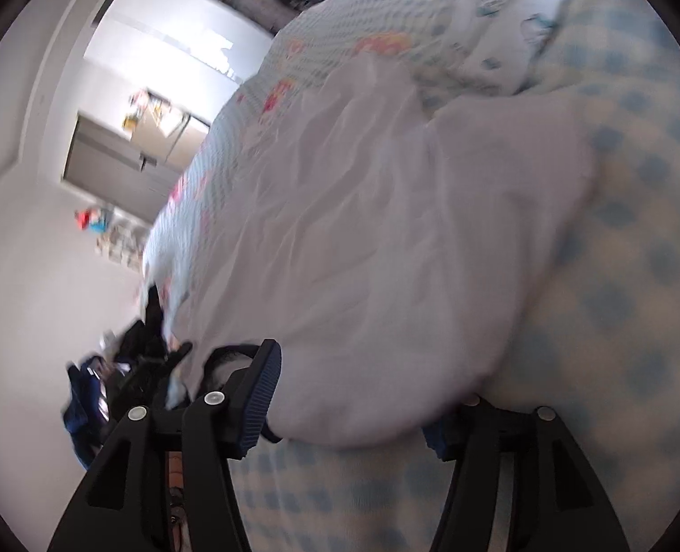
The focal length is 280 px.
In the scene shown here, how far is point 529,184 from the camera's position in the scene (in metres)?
0.091

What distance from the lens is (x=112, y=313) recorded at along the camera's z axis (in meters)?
1.866

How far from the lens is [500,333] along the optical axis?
82 mm

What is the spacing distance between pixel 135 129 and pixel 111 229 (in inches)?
46.95

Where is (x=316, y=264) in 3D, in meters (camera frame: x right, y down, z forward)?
(-0.015, -0.008, 0.178)

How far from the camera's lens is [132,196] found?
2.289m

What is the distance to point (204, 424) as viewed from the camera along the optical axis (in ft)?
0.199

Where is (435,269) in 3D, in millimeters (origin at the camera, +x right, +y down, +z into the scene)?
(40, -3, 111)

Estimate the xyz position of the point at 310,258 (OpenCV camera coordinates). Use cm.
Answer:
(-2.0, -1.2, 18.4)

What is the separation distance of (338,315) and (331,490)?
9.2 cm

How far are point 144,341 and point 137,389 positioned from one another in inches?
13.64

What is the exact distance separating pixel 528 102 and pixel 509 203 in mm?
74

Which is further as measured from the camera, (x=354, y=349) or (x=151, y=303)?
(x=151, y=303)

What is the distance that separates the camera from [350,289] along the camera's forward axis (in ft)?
0.480

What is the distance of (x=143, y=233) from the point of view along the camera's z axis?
2.469 metres

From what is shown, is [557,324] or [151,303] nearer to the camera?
[557,324]

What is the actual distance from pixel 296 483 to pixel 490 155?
19.9cm

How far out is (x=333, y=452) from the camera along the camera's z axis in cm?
11.5

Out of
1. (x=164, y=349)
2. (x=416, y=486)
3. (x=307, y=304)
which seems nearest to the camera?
(x=416, y=486)

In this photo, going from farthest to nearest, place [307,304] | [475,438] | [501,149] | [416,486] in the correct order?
[307,304] → [501,149] → [416,486] → [475,438]

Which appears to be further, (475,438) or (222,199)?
(222,199)

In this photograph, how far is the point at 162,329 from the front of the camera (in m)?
0.535

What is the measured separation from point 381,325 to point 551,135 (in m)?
0.123
